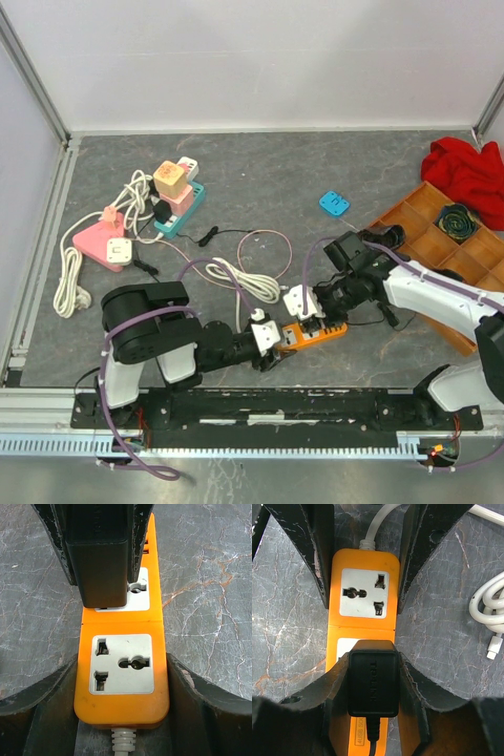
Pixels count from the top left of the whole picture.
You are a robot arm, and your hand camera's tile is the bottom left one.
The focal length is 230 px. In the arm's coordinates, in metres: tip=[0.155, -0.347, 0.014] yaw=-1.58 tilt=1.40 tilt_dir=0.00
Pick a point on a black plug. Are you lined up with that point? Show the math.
Black plug: at (99, 572)
Spot straight below the gripper: (123, 658)
Offset right in the image: about -0.004 m
Offset up in the image: about 0.019 m
Image right, in the arm's axes = (cos(yaw), sin(yaw)) = (cos(-1.58), sin(-1.58)) = (-0.009, -1.000)
Image up, in the arm's axes = (-sin(yaw), cos(yaw)) = (1.000, -0.009)
Move = offset right * image right + offset up * image up = -0.004 * (-0.009, -1.000) + 0.019 * (1.000, -0.009) = (0.019, 0.004) m
Target = tip + move = (0.155, -0.347) + (0.019, 0.004) = (0.174, -0.343) m
Distance to move = sqrt(0.019^2 + 0.004^2) = 0.019 m
Lined up (within 0.02 m)? 0.019 < 0.02, so yes
